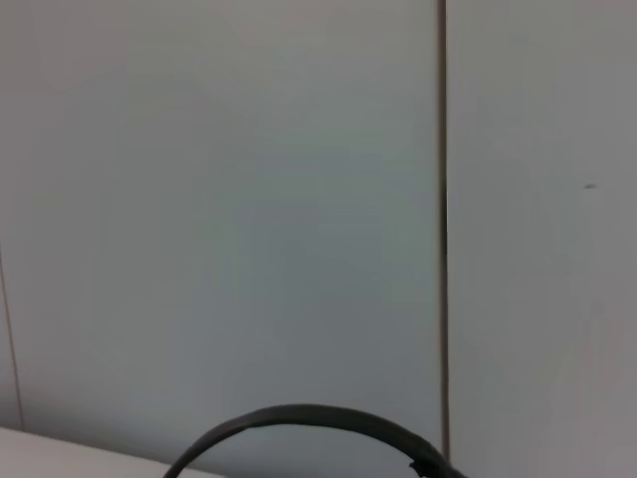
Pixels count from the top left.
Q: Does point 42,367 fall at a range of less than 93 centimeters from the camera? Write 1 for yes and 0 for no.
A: 1
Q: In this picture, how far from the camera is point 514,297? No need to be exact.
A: I'd say 36 centimeters.
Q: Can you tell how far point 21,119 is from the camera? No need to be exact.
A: 49 centimeters or so.
